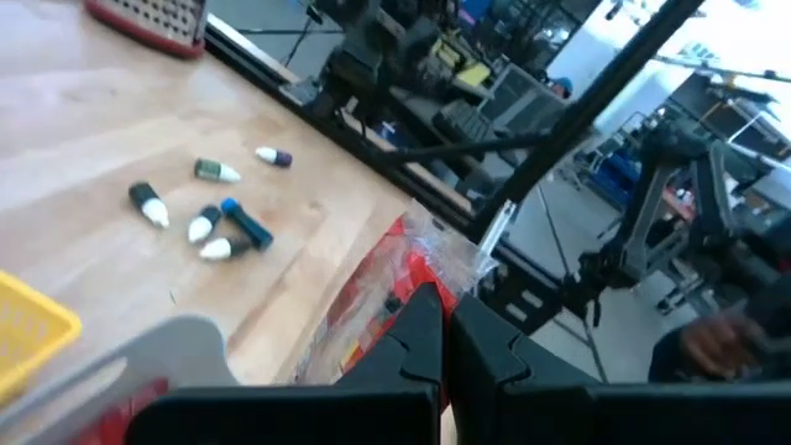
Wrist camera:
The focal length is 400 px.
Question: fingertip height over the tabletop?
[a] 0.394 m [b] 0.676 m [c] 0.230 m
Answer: c

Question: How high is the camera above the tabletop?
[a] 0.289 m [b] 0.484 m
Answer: a

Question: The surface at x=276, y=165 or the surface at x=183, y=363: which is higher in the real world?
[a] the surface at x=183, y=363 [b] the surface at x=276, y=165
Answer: a

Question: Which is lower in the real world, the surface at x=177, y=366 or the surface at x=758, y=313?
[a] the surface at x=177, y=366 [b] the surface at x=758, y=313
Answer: a

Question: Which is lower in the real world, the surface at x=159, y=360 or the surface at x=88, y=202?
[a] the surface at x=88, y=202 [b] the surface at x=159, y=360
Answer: a

